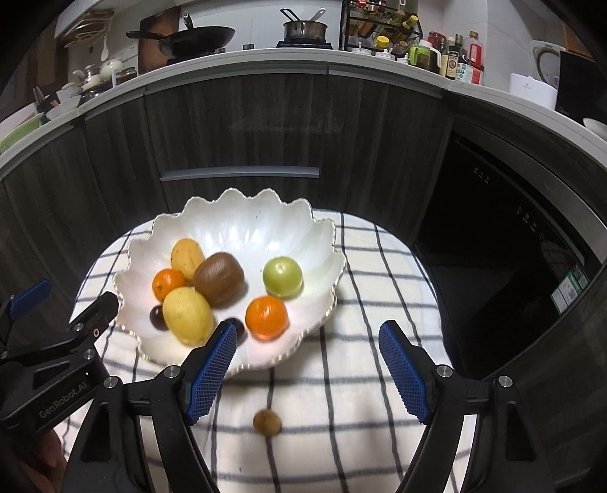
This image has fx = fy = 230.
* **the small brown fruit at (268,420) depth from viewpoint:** 17.3 cm
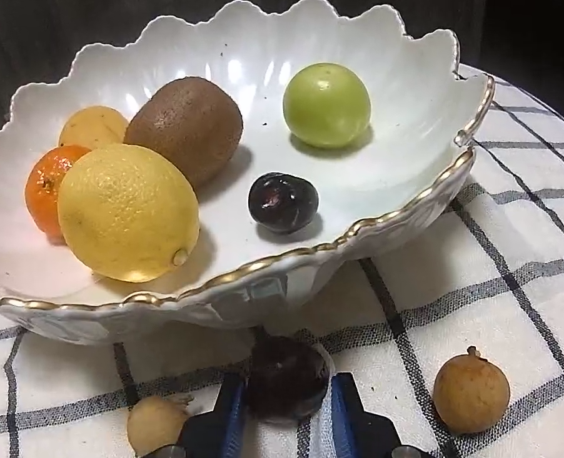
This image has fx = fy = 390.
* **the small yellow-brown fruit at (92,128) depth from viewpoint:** 20.5 cm
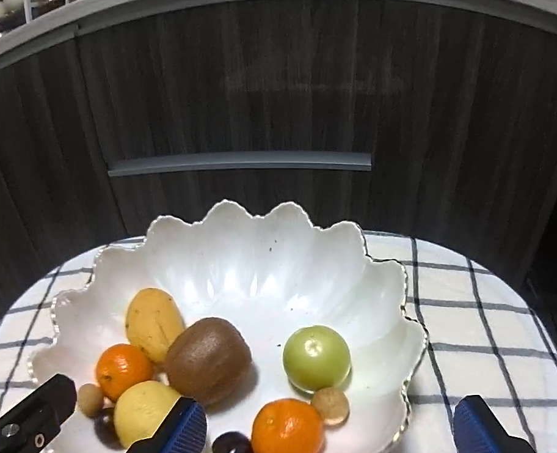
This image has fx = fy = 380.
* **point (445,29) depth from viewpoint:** 54.9 cm
